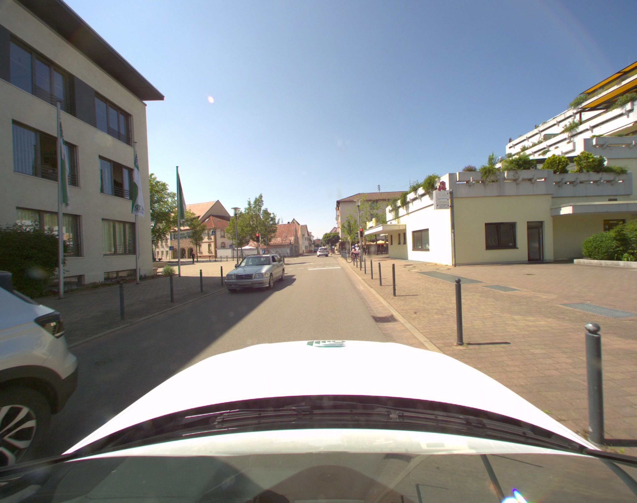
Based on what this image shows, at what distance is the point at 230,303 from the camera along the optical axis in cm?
715

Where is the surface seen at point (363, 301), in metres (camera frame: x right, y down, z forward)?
(1.17, 1.46, 6.88)

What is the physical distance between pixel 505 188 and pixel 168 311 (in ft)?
56.3

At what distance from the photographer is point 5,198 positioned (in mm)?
8630

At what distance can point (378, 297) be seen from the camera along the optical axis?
7230 mm

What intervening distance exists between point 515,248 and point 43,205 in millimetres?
23103

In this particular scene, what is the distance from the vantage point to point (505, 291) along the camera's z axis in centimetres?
670

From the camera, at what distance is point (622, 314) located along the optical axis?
4.36 metres

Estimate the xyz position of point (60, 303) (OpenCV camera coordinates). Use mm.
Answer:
(-2285, 461, 2072)

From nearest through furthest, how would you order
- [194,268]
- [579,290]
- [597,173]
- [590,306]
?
[590,306], [579,290], [597,173], [194,268]

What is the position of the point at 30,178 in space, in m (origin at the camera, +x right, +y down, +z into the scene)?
(-11.53, -2.79, 9.41)

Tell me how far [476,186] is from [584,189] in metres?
7.53

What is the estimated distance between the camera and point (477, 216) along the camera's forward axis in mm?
13754

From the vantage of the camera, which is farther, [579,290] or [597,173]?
[597,173]

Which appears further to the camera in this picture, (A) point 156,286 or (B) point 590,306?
(A) point 156,286

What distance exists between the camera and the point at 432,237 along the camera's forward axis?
52.4ft

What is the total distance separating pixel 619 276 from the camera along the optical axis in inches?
305

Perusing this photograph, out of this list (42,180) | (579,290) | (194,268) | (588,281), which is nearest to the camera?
(579,290)

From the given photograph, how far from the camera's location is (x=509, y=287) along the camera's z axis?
729 centimetres

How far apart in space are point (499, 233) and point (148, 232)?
21742mm

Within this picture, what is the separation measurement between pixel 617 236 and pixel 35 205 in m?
25.1

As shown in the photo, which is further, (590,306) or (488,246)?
(488,246)

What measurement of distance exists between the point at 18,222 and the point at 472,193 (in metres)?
20.7
